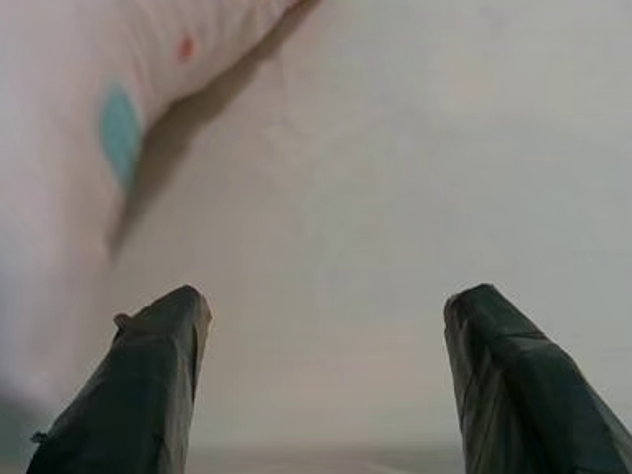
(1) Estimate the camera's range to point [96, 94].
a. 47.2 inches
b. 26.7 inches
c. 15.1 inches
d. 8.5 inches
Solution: d.
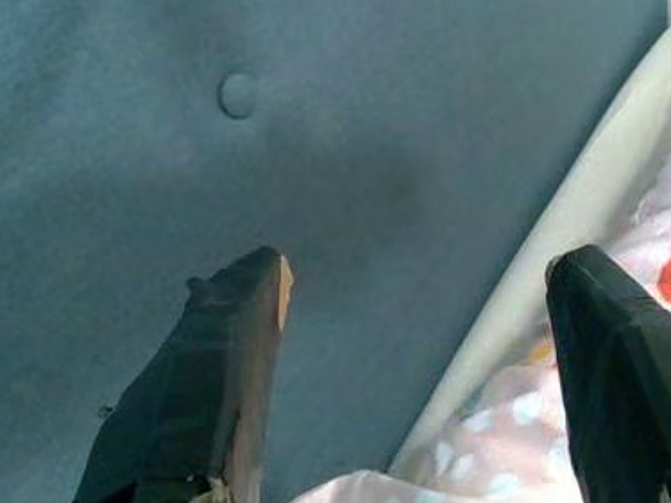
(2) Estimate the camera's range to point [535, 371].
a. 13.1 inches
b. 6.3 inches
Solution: a.
